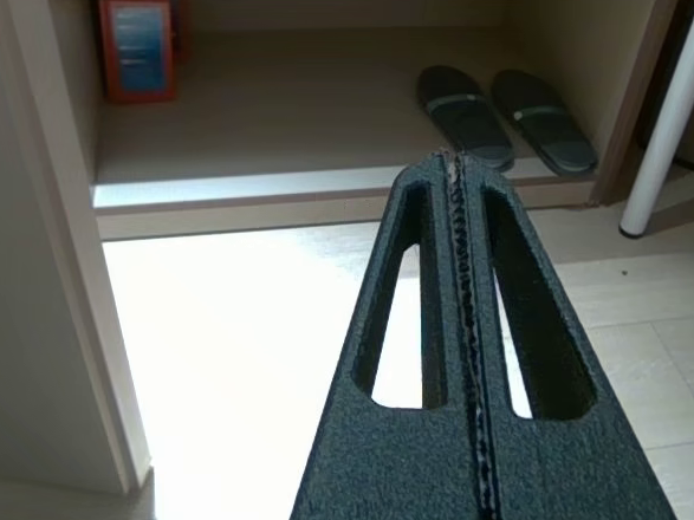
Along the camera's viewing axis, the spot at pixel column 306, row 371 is 1.01 meters out.
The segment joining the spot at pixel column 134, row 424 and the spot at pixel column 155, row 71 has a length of 0.65 meters.
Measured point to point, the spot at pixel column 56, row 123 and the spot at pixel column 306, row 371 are 0.54 meters apart.
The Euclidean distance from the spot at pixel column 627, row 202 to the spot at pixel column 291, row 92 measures 0.60 meters.
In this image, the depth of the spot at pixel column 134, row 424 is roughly 0.81 meters.
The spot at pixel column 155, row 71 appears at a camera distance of 1.24 meters.
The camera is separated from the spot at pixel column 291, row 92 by 1.31 meters.
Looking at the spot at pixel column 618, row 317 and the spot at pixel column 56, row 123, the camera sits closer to the spot at pixel column 56, row 123.
